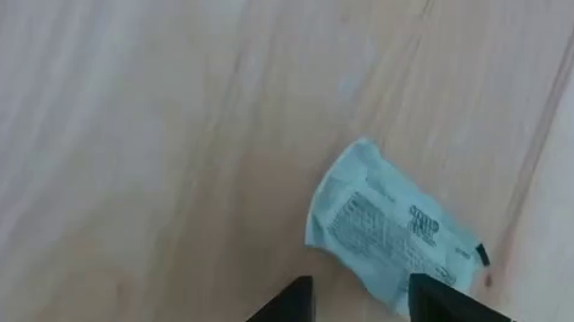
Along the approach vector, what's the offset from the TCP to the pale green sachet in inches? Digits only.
0.5

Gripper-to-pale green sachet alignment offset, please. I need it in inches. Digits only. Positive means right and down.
[0.5, -0.3]

